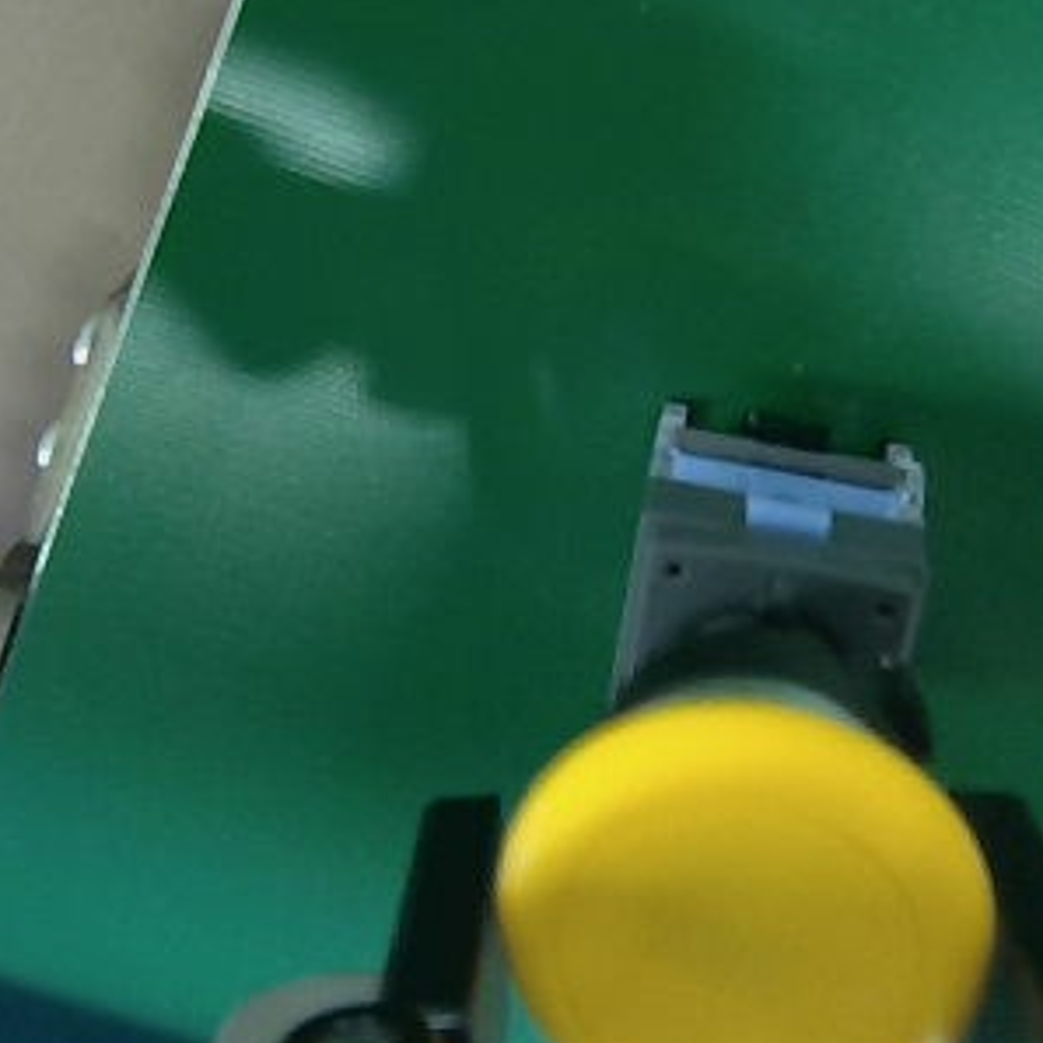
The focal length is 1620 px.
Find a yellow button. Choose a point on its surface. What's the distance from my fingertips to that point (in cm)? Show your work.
Where the fingertips would meet: pixel (719, 896), depth ≈ 16.0 cm
Yellow button: pixel (743, 894), depth ≈ 13.4 cm
Forward = object depth − fingertip depth = 13.4 − 16.0 = -2.6 cm
Right of the fingertips ≈ 0.0 cm
Down from the fingertips ≈ -1.0 cm
Total distance = √(forward² + right² + down²) = √((-2.6)² + 0.0² + (-1.0)²) = 2.8 cm
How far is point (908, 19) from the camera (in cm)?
18.0
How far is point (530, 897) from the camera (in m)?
0.135
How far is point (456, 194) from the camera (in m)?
0.186
